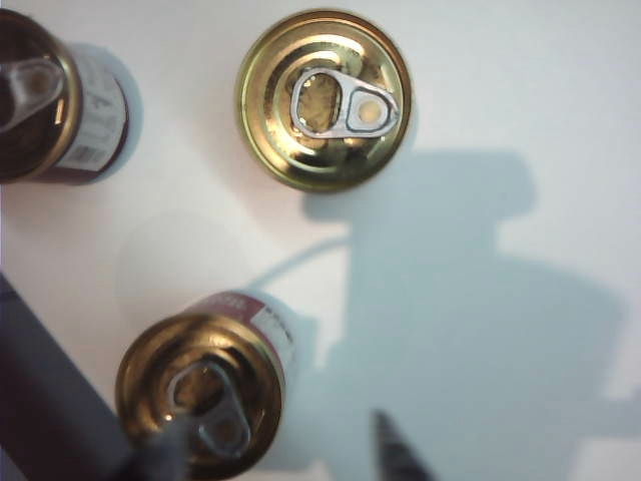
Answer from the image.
### Would the jaws have to travel up or down in the wrist-cam image to be aimed directly at the can at (324, 87)?
up

### gripper pushed 39 mm where it points... still short of the can at (324, 87)? Yes or no?
Yes.

